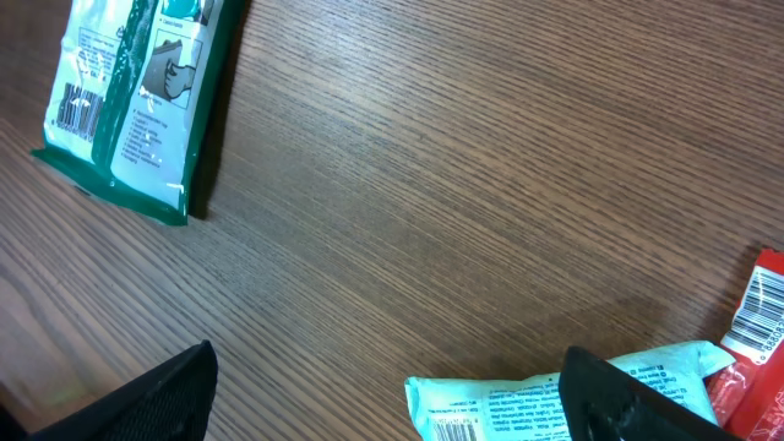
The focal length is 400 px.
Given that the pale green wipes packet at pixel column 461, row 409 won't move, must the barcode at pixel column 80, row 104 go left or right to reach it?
right
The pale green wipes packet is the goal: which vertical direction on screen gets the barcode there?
down
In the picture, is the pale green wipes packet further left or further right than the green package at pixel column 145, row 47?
right
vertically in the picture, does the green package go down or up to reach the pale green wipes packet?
down
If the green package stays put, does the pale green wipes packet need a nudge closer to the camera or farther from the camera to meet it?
farther
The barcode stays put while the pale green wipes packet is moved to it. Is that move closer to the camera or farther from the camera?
farther
